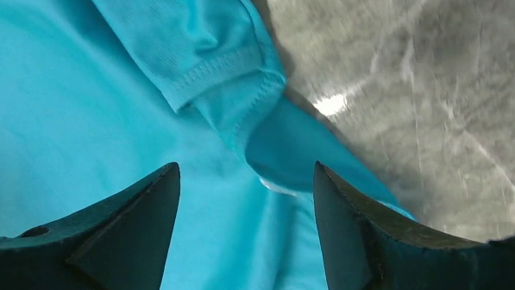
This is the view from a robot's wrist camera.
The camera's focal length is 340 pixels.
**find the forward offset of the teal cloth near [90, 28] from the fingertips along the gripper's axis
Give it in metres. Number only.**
0.112

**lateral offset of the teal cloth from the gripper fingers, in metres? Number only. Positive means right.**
-0.107

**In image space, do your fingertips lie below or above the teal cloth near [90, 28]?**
below

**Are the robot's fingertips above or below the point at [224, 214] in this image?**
above

